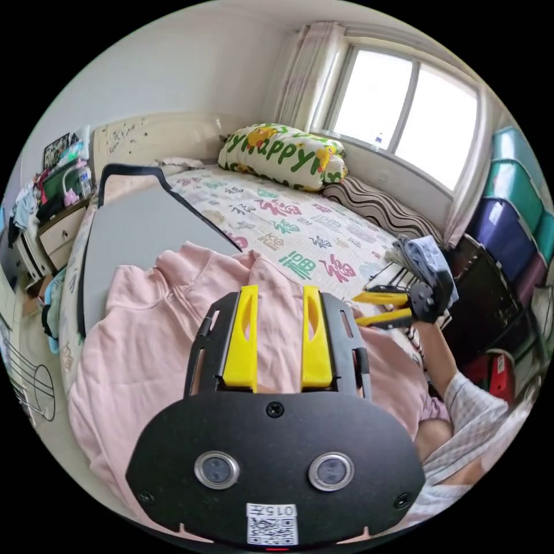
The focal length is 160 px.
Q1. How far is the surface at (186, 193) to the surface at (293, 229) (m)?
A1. Approximately 0.668 m

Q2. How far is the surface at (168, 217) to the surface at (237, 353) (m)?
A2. Approximately 0.684 m

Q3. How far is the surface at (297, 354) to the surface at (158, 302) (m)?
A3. Approximately 0.276 m

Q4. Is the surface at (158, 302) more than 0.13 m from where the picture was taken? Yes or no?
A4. Yes

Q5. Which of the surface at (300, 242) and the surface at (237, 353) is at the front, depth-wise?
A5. The surface at (237, 353)

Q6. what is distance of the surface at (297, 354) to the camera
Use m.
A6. Approximately 0.261 m

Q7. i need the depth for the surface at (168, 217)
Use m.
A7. Approximately 0.526 m

